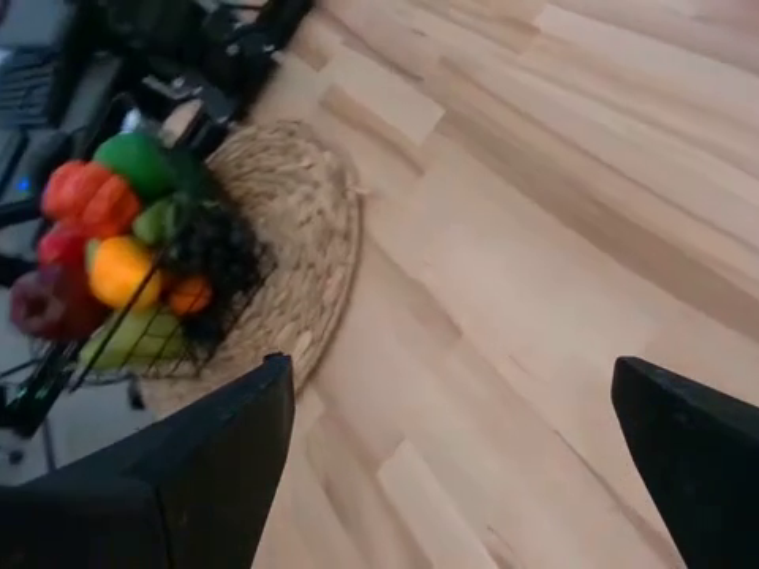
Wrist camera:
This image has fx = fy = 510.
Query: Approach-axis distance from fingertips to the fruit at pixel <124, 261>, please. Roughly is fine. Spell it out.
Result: Thirty-three centimetres.
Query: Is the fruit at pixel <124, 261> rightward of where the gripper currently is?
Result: No.
